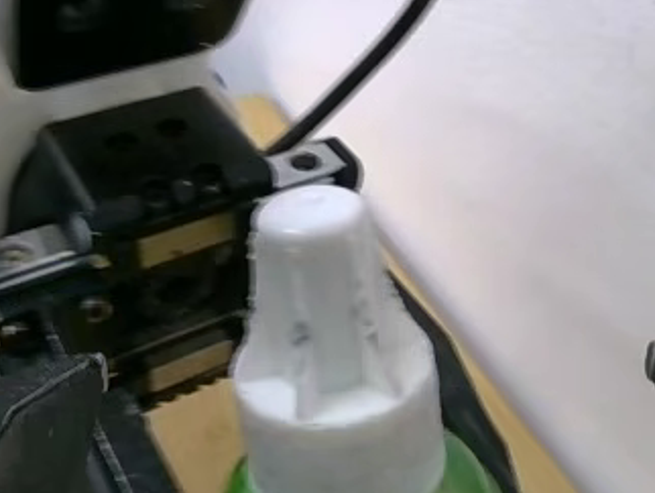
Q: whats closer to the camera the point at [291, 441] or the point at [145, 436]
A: The point at [291, 441]
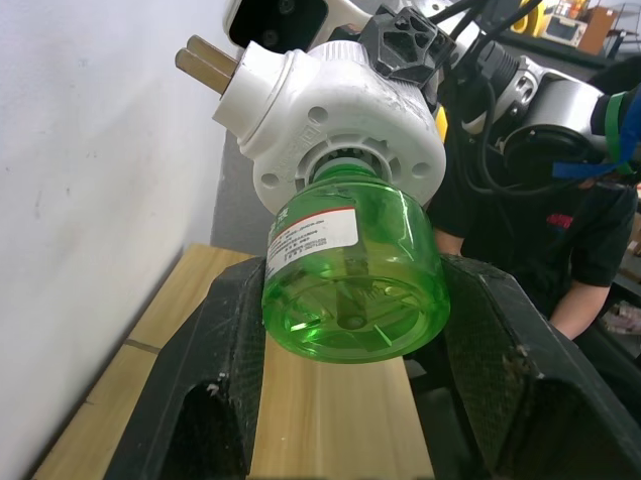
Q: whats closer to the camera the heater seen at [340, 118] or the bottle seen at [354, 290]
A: The bottle
